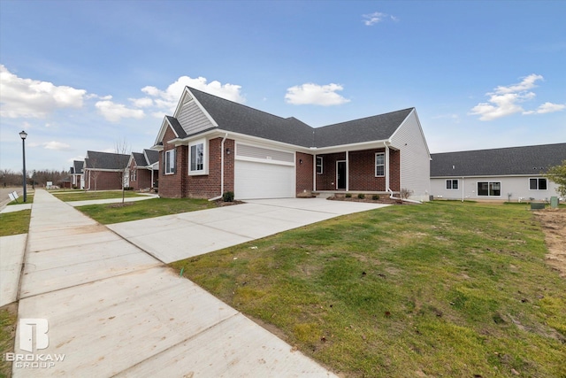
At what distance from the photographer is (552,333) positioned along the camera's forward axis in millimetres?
2234

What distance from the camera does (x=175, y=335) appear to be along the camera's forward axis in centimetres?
218

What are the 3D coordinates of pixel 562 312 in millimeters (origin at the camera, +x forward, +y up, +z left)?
(2553, -1347, -3068)

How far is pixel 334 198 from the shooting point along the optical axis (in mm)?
14859

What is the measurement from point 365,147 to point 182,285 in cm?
1379

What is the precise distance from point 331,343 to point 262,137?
12.6m

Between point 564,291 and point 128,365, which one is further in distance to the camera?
point 564,291

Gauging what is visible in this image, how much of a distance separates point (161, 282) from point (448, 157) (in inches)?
1422

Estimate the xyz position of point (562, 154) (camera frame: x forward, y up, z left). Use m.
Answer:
(23.69, 3.51, -28.38)

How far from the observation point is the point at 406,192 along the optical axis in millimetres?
14383

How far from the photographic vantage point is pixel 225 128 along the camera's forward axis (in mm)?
12336

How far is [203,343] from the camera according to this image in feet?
6.82

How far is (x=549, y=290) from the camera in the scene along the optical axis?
119 inches

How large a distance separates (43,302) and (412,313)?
13.9 ft

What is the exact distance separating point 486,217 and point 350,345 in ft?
31.0

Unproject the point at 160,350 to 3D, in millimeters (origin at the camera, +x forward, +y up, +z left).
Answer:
(2002, -1383, 1053)

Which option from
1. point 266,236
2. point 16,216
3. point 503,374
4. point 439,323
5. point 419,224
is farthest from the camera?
point 16,216

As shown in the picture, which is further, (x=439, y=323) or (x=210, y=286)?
(x=210, y=286)

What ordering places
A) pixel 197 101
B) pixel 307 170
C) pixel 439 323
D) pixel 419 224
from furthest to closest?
1. pixel 307 170
2. pixel 197 101
3. pixel 419 224
4. pixel 439 323

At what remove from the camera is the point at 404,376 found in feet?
5.60

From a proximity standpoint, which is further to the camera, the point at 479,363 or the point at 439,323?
the point at 439,323

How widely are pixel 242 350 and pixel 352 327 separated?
1.07 metres

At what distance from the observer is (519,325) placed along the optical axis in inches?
92.7
